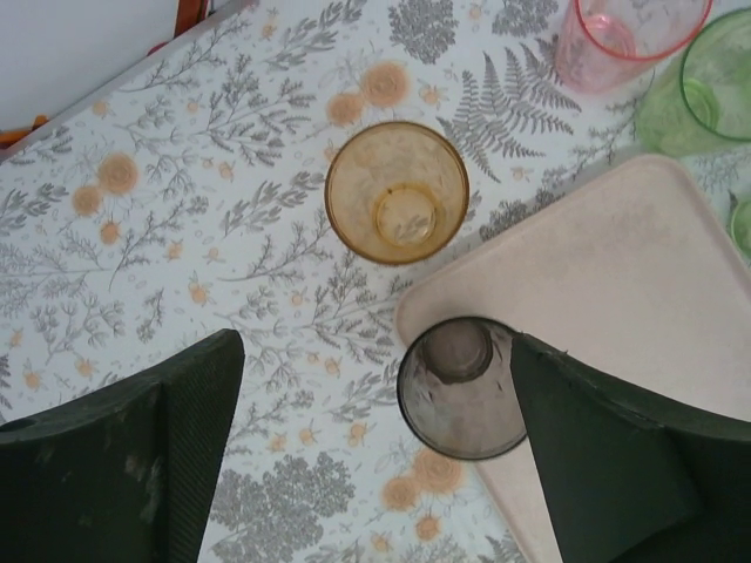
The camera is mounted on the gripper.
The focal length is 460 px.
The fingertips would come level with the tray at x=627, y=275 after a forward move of 170 mm.
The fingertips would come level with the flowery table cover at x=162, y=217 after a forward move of 238 mm.
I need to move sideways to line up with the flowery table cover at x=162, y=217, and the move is 200 mm to the left.
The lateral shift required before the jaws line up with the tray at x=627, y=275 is 209 mm to the right.
